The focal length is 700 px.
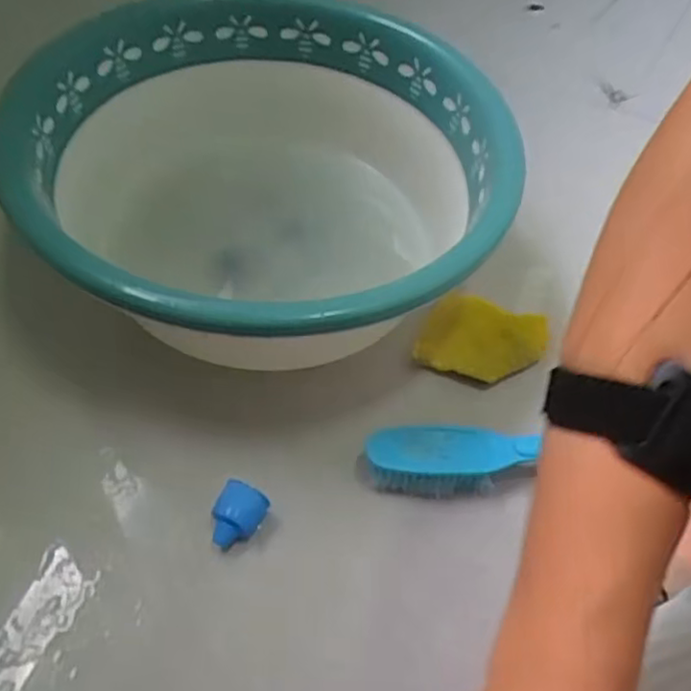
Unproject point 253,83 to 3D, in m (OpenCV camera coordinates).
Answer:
(-0.086, -0.246, 0.667)

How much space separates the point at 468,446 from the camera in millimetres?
486

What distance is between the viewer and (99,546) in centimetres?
45.5

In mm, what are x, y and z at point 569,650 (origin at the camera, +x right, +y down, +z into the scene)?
(70, 95, 213)

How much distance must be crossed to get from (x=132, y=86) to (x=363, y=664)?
498mm

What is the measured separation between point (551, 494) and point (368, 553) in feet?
0.84

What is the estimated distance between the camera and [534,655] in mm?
219

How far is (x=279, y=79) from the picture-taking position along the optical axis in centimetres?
67.2

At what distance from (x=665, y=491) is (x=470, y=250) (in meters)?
0.25

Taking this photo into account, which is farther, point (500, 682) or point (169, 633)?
point (169, 633)

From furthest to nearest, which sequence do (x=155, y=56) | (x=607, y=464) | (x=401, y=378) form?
(x=155, y=56) → (x=401, y=378) → (x=607, y=464)

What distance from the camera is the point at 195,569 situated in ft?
1.48

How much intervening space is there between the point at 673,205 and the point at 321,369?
0.34m

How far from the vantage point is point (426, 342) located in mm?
560

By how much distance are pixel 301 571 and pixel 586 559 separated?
27.6cm

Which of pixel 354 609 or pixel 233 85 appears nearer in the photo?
pixel 354 609

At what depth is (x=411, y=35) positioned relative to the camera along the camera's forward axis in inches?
23.68

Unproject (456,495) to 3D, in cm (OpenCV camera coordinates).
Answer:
(7.9, 10.7, 48.8)

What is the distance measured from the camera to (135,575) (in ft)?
1.46

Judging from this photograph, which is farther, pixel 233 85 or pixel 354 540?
pixel 233 85

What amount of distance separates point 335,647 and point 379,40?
49.6cm

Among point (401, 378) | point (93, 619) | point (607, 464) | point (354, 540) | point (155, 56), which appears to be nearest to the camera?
point (607, 464)

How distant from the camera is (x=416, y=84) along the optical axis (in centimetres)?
60.9
